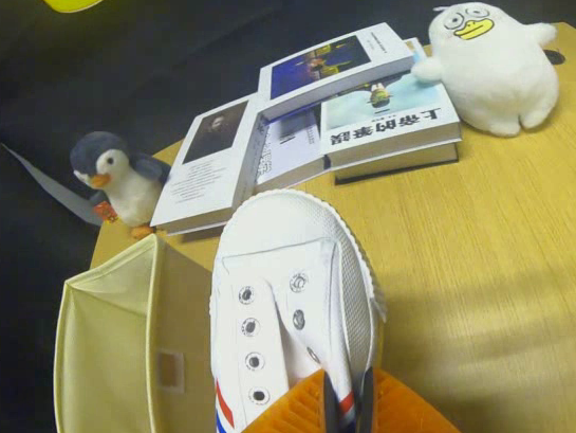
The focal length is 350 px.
**is the table at (561,289) behind the open storage box at (117,364) depth-wise
Write 1 for yes and 0 for no.**
0

**Can you tell how far the white shoe at (285,300) is from the camera, in centimetres? Number only.**
14

**Estimate the distance between the camera and the spot at pixel (495,343). I need it in centimetres. Number only.**
26

